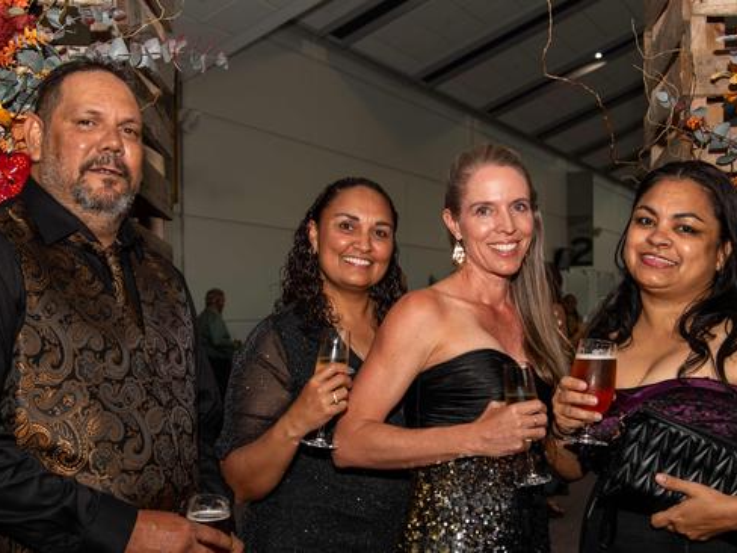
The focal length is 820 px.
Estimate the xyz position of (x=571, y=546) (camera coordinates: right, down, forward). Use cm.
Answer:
(126, 167, 507)

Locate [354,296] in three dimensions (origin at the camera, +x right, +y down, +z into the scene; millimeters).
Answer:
(-46, 67, 2693)

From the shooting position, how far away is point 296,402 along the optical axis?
7.13 ft

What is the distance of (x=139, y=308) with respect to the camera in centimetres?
197

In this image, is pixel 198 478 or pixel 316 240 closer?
pixel 198 478

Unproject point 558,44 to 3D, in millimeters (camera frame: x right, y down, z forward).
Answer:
(2618, -3201, 11332)

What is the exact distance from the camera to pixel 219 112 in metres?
8.16

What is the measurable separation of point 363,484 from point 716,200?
1260 mm

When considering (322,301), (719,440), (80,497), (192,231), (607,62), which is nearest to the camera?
(80,497)

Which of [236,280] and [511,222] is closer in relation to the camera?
[511,222]

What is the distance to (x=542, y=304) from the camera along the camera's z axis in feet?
7.82

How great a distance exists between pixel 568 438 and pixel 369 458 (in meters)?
0.51

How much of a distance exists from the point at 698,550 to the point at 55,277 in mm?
1617

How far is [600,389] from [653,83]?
1971 mm

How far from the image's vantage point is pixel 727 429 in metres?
2.01

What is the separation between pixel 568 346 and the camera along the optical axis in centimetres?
249

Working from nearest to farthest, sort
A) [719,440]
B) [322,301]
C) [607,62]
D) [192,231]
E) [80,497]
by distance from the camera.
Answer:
1. [80,497]
2. [719,440]
3. [322,301]
4. [192,231]
5. [607,62]

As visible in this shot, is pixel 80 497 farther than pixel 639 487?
No

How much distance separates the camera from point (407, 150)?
1194 cm

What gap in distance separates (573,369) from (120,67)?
1.45 metres

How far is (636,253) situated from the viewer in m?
2.24

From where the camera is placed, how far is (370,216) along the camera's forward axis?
264 cm

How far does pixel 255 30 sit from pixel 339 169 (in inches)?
119
